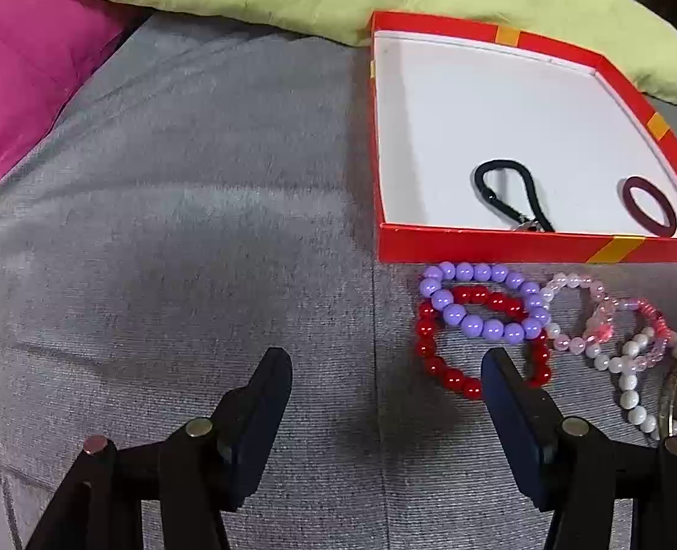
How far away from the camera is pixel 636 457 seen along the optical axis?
2.25 inches

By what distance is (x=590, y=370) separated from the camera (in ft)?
0.471

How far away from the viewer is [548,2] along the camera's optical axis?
296 mm

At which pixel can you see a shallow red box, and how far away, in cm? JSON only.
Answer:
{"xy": [553, 247], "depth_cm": 16.2}

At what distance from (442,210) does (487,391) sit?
11.6cm

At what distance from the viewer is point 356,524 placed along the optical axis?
0.118 metres

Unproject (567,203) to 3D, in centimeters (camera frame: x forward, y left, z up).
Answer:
(19.5, -14.1, 4.4)

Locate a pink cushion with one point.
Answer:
(3, 57)

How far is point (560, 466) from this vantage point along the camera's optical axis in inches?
2.49

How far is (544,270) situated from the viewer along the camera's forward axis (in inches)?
6.87

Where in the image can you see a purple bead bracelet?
[472,326]

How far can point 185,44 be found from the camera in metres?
0.308

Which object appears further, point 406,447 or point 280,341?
point 280,341

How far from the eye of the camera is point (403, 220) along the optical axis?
0.630ft

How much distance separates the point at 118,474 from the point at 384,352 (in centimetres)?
11.6

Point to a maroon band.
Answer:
(650,205)

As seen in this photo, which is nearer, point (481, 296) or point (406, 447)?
point (406, 447)

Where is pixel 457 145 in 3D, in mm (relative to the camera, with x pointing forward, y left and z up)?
(221, -76, 84)

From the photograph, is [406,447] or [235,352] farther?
[235,352]

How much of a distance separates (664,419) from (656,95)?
1.451 feet

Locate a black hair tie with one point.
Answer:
(505,193)

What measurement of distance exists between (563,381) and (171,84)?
1.147 ft
